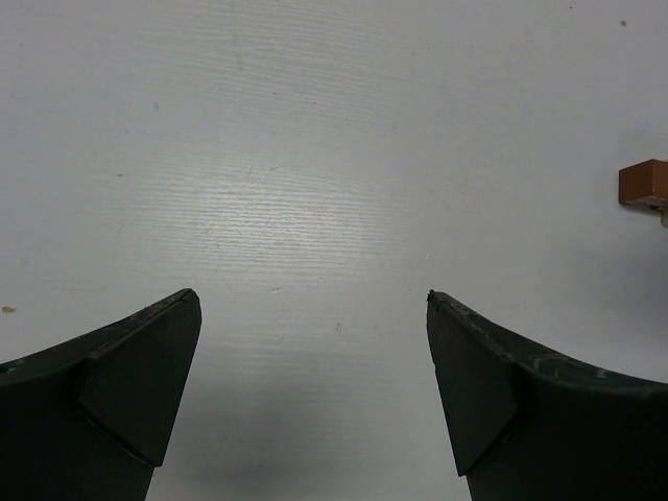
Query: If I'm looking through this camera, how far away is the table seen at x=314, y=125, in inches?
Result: Approximately 11.5 inches.
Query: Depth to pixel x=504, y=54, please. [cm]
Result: Its depth is about 33.4 centimeters.
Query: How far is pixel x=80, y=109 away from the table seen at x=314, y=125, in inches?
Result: Close to 6.0 inches.
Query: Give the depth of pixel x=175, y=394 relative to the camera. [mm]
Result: Close to 126 millimeters.
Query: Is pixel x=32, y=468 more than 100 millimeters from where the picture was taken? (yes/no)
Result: No.
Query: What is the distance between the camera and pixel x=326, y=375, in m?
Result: 0.273 meters, roughly.
